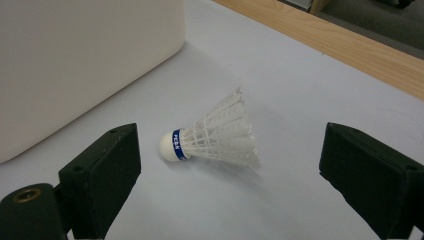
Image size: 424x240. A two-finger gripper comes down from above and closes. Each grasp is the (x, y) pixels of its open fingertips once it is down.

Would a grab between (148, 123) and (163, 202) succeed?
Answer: No

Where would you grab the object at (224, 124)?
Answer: [[196, 113], [264, 174]]

